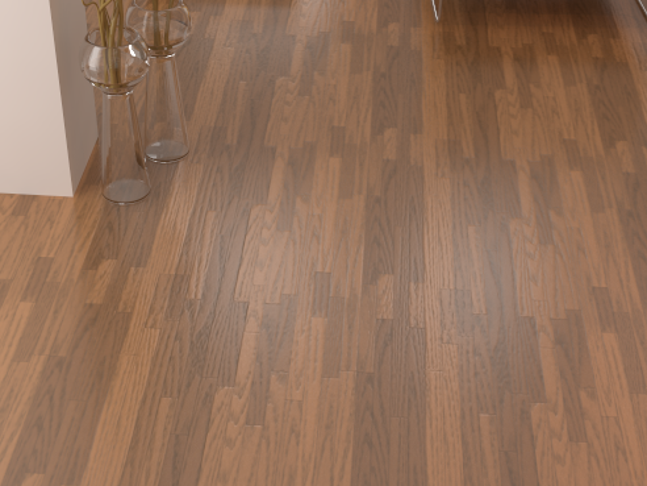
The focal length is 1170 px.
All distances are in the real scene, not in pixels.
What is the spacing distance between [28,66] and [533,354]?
5.39 ft

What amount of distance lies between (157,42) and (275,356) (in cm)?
106

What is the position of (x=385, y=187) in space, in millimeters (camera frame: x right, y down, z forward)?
(201, -177, 3726)

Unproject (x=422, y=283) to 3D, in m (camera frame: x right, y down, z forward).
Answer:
(0.29, 0.12, 3.35)

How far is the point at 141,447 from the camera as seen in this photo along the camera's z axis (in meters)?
2.84

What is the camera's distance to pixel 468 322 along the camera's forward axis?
3.22 meters

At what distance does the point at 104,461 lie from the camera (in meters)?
2.81

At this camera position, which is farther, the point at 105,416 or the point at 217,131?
the point at 217,131

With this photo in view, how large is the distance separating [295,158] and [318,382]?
104 centimetres

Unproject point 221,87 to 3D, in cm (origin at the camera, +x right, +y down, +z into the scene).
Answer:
(-37, -56, 420)

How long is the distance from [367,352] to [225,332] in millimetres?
387

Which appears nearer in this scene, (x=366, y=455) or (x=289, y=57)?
(x=366, y=455)

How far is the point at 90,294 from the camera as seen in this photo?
3286 millimetres

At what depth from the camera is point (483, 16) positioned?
186 inches

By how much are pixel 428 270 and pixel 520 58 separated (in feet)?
4.53

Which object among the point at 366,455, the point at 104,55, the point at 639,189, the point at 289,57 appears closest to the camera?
the point at 366,455

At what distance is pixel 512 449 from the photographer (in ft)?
9.36

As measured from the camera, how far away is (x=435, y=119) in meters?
4.07

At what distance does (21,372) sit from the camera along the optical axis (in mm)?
3040

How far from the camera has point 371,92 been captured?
4.20 metres

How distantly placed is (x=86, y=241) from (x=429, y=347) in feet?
3.52

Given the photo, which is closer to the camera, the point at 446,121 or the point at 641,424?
the point at 641,424

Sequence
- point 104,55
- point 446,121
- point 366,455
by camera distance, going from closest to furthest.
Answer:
1. point 366,455
2. point 104,55
3. point 446,121
